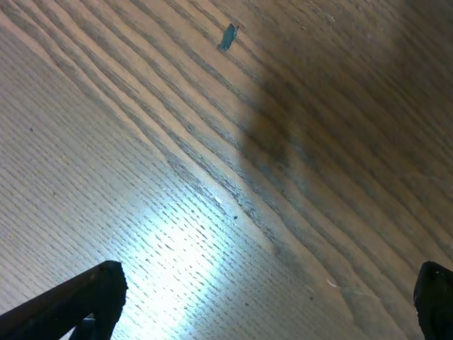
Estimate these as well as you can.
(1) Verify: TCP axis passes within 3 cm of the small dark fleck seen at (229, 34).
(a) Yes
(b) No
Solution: b
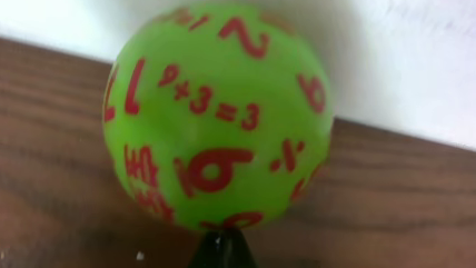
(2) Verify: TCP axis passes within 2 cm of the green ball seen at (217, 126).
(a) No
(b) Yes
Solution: a
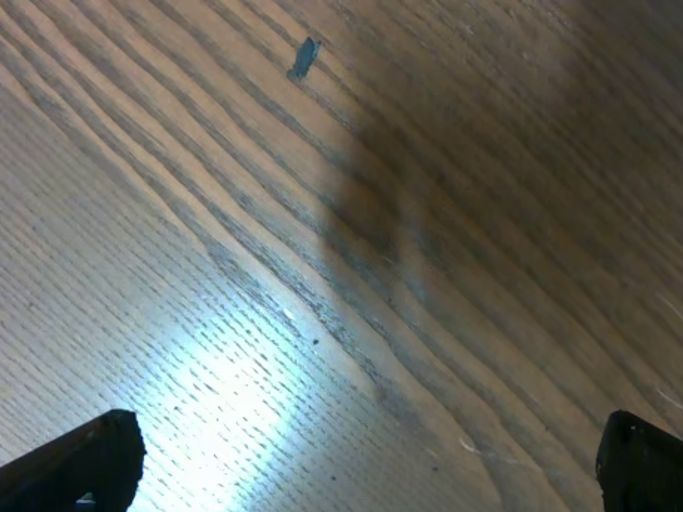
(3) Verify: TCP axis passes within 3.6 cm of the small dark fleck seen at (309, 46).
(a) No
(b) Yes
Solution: a
